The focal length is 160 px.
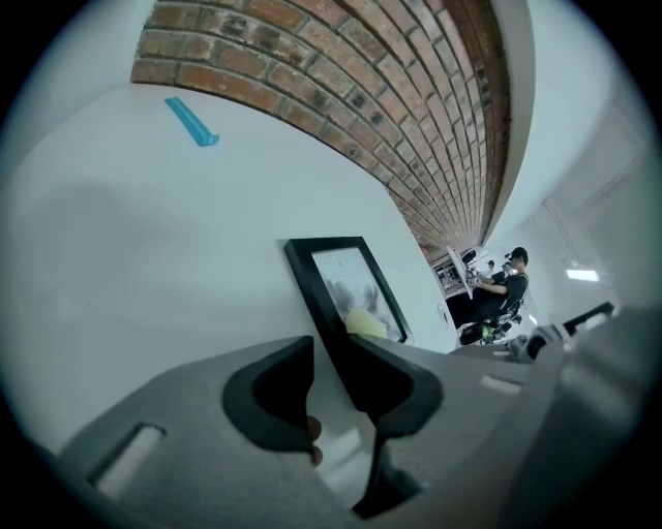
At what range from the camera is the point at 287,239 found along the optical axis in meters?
0.138

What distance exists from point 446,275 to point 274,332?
242.2 centimetres

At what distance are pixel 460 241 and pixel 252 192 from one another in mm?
2960

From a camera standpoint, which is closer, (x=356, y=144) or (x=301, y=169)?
(x=301, y=169)

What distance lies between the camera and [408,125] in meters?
0.368

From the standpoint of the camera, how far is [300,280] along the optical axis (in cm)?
11.8

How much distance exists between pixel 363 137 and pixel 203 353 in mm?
553

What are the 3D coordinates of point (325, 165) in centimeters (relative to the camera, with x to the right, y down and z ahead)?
(-0.9, -19.2, 28.8)

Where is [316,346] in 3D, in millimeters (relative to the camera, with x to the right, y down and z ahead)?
(-10, 63, 105)

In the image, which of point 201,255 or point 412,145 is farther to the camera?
point 412,145

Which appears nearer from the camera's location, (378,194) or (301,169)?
(301,169)

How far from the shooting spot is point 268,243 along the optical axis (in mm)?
123

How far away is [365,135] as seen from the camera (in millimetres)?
383

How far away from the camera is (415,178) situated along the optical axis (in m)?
0.601

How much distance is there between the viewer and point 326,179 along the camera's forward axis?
255 mm

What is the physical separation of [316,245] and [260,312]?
0.074 metres

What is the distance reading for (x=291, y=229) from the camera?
14.6cm

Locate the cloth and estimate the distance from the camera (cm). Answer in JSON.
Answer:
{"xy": [365, 322], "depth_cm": 12.0}
